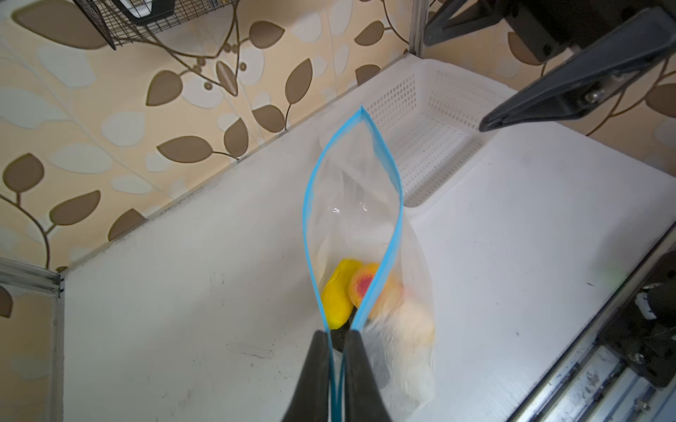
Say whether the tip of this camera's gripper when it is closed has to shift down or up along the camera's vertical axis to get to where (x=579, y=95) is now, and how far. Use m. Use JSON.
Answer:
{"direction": "up", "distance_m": 0.122}

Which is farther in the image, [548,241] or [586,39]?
[548,241]

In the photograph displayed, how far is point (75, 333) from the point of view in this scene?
1.564 feet

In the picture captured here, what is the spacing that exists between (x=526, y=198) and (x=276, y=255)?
0.507 m

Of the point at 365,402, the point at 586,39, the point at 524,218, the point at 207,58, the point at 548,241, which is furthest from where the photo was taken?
the point at 207,58

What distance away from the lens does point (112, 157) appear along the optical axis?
0.504 m

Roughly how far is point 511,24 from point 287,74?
0.545m

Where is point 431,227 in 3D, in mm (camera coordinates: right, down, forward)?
(185, 29, 462)

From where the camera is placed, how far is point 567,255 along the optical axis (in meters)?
0.397

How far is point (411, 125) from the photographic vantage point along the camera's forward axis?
0.602 meters

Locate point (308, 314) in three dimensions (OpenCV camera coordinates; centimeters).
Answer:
(-5.2, 17.2, 42.0)

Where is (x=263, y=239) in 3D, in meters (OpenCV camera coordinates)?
(-0.160, 0.059, 0.513)

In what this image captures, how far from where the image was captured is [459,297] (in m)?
0.392

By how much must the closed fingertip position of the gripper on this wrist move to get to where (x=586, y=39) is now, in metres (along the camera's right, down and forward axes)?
(0.166, -0.157, 0.062)

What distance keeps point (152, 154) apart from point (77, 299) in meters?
0.339

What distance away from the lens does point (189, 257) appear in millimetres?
522

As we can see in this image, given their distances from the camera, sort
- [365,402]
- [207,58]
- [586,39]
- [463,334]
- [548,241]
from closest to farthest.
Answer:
[365,402], [586,39], [463,334], [548,241], [207,58]

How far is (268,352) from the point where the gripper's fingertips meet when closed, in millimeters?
371

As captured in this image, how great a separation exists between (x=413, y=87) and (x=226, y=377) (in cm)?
68.5

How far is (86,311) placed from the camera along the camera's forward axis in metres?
0.499

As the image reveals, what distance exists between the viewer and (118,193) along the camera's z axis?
55.4cm

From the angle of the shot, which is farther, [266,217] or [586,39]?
[266,217]

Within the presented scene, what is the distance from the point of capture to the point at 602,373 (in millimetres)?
318

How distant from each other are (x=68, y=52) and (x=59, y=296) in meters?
0.508

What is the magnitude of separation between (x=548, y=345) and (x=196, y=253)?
0.655 m

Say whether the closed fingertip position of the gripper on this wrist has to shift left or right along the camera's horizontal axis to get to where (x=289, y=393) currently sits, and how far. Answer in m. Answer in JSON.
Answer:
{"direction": "left", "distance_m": 0.074}

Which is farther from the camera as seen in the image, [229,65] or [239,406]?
[229,65]
